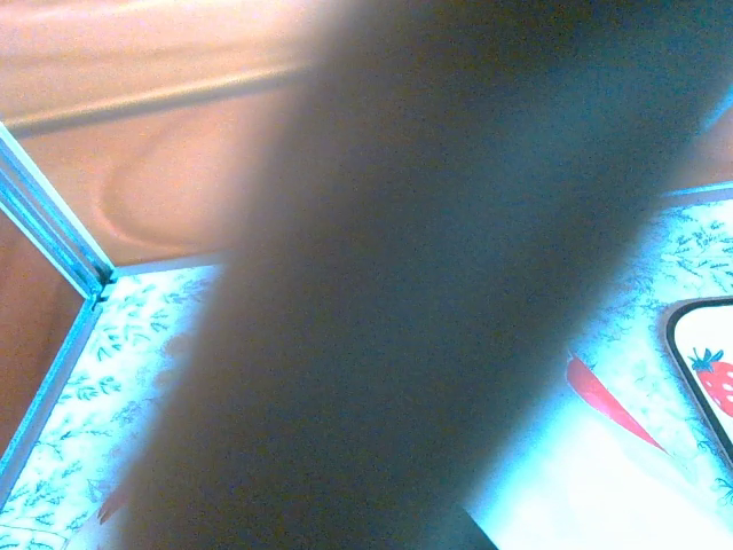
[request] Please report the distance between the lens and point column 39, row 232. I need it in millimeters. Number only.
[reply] 502
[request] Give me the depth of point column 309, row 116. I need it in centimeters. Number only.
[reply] 44.8
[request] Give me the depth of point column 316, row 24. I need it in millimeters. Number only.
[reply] 389
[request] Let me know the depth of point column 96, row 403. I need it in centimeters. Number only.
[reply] 41.3
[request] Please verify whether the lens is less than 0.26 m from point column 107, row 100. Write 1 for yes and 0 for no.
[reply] 0
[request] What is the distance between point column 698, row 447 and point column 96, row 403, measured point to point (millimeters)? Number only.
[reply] 493
